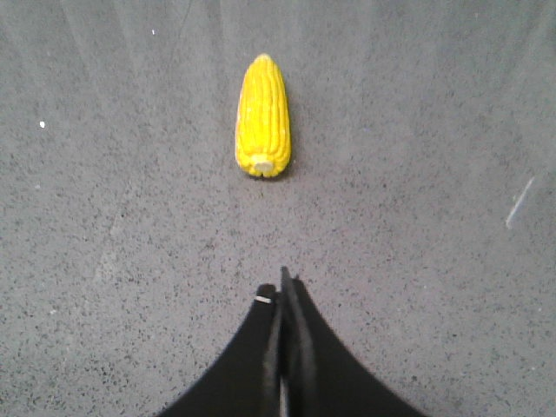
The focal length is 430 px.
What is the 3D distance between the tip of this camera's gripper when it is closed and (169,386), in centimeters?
19.7

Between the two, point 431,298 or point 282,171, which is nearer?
point 431,298

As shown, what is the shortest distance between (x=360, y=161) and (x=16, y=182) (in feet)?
1.046

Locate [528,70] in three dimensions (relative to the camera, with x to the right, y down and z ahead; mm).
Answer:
(308, -155, 524)

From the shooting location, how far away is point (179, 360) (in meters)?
0.288

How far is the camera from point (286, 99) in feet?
1.432

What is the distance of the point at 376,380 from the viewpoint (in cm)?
7.1

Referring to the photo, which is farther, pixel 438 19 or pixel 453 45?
pixel 438 19

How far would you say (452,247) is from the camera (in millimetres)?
351

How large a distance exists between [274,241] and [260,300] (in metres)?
0.248

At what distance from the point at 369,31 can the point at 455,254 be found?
36.1cm

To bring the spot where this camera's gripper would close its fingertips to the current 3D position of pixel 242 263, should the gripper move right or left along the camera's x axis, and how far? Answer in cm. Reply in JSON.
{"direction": "left", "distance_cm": 2.9}

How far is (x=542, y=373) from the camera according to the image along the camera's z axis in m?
0.285

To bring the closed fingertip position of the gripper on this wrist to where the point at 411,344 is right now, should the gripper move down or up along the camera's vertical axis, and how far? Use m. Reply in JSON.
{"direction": "down", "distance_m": 0.069}

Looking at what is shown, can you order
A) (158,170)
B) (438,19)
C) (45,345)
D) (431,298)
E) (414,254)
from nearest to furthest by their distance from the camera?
1. (45,345)
2. (431,298)
3. (414,254)
4. (158,170)
5. (438,19)

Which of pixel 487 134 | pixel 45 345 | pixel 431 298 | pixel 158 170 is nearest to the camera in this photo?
pixel 45 345

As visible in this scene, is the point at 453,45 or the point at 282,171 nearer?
the point at 282,171

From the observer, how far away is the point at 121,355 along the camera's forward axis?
0.290 meters

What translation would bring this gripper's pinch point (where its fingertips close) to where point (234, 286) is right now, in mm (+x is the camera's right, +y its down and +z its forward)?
(-34, 35, 208)

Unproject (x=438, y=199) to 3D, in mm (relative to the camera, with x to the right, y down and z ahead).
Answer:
(146, 1, 385)

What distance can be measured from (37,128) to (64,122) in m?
0.026

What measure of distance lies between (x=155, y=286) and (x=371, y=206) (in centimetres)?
19.3

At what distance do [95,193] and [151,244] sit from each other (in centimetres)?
8.2

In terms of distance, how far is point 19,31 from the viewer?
1.869 feet

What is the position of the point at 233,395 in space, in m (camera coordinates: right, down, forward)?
(-0.006, 0.030, 0.066)

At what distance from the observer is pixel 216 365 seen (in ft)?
0.251

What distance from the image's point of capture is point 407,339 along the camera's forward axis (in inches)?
11.81
